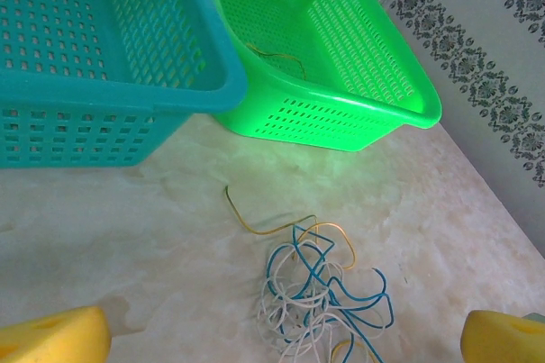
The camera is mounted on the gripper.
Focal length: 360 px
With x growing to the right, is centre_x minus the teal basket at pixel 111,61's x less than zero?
No.

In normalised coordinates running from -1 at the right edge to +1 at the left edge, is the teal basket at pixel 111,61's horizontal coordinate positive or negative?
Positive.

